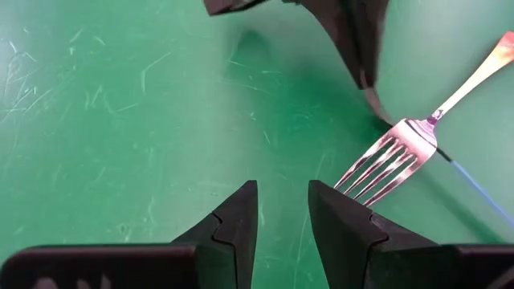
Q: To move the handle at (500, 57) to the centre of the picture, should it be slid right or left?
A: left
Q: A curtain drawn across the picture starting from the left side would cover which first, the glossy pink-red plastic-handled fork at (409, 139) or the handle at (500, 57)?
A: the glossy pink-red plastic-handled fork
